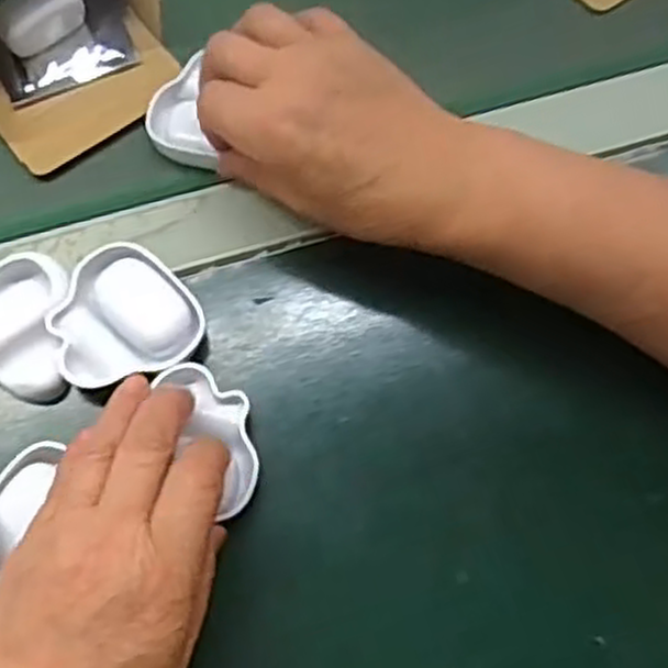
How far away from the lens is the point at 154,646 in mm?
288

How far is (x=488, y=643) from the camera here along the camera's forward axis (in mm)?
354

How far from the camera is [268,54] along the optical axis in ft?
1.15

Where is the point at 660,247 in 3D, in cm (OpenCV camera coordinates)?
(12.5, -3.4, 34.1)

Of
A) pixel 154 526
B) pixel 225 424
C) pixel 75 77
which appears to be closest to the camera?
pixel 154 526

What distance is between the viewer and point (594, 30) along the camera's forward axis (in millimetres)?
455

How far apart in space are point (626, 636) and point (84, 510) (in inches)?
8.63

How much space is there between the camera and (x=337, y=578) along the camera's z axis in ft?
1.18

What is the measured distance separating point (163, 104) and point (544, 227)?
0.19 meters

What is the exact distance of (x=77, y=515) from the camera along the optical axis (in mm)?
299

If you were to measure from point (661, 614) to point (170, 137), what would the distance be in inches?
11.70

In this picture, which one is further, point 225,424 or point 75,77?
point 75,77

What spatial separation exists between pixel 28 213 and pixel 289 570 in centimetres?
20.7

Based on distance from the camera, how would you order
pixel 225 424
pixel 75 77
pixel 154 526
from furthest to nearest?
pixel 75 77 → pixel 225 424 → pixel 154 526

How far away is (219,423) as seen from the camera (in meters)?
0.36

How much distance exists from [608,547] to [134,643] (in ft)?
0.65

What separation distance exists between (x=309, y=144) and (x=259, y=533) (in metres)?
0.16

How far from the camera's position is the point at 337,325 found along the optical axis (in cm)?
39.3

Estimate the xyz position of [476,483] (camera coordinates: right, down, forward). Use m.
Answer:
(0.059, 0.062, 0.376)

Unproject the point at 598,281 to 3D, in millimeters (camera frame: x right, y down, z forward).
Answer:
(102, -21, 345)

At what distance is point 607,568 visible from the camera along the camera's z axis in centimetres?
37.1

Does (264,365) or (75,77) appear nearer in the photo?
(264,365)

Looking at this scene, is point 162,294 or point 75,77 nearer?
point 162,294
